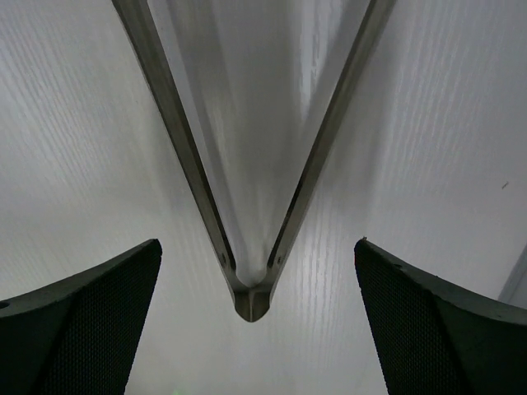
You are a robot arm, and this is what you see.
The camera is 0.13m above the tabletop.
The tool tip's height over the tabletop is 0.02m.
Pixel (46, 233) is 0.00m above the tabletop.
